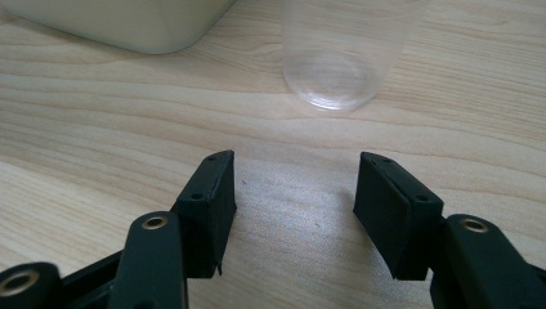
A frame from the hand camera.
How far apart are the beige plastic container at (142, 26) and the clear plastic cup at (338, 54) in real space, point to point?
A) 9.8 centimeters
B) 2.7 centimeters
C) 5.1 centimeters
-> A
